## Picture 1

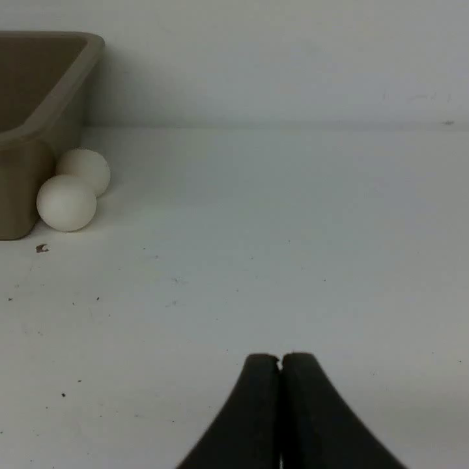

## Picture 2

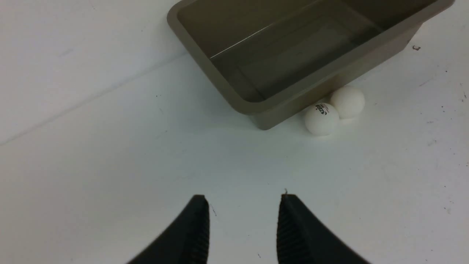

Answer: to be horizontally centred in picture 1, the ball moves right.
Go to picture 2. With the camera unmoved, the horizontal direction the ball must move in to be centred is left.
